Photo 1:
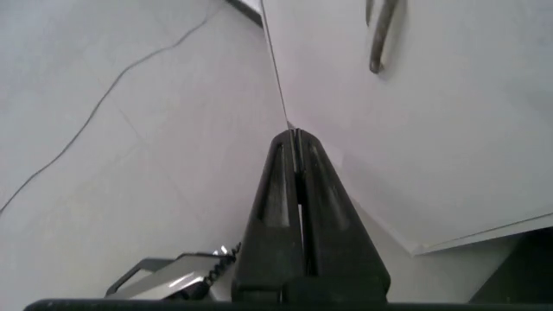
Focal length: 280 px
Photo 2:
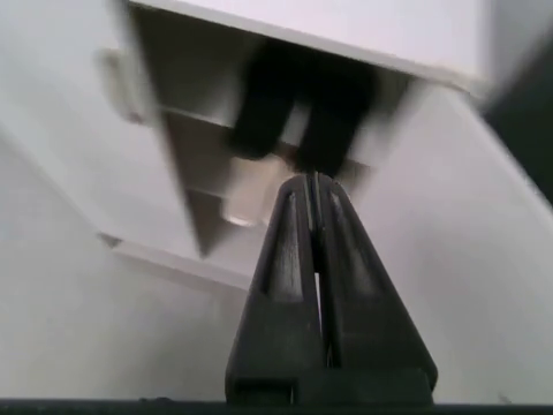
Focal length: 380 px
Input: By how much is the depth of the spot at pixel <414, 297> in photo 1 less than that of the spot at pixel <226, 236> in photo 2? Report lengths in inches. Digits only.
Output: 6.8
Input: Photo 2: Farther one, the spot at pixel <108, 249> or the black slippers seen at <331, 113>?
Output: spot at pixel <108, 249>
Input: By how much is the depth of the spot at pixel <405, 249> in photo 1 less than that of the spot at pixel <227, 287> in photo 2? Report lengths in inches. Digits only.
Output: 6.7
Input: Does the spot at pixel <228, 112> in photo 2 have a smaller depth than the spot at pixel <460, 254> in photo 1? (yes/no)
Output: Yes
